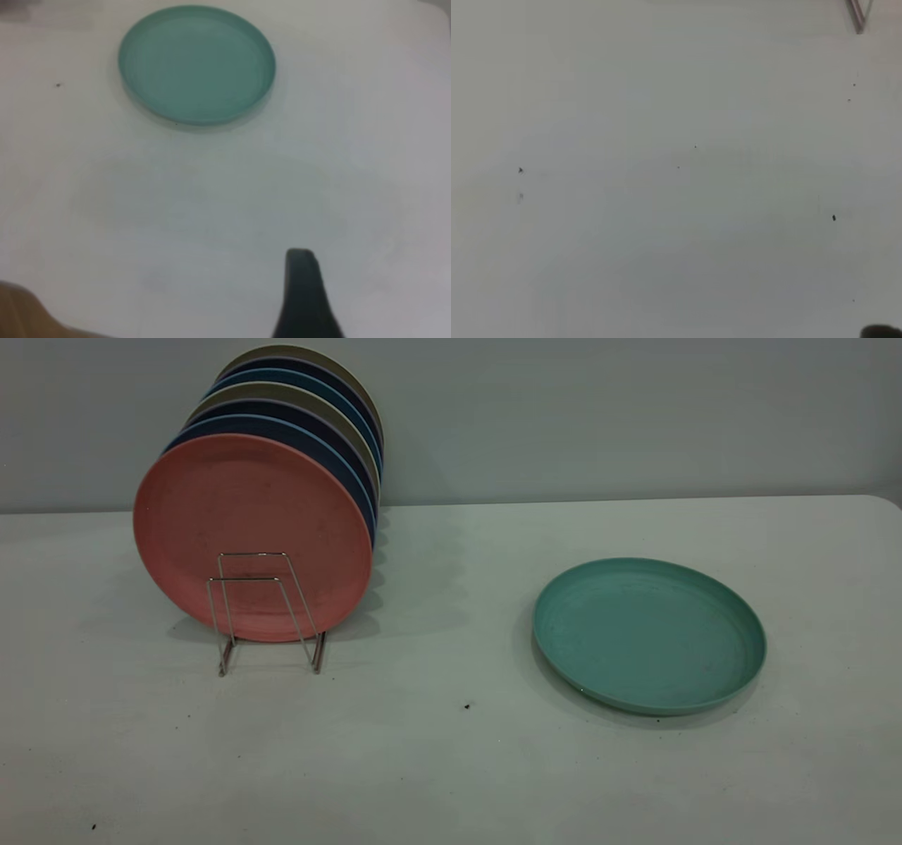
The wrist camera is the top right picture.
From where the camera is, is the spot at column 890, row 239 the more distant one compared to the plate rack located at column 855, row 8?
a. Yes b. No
b
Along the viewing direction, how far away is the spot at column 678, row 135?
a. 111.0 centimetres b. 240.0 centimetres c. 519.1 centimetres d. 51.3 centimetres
d
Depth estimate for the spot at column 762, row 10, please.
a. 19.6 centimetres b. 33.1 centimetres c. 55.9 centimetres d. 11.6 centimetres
c
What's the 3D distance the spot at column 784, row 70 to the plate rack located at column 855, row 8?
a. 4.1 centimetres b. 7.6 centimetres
b
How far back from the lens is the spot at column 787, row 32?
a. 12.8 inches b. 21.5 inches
b
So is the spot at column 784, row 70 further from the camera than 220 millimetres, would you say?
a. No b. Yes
b
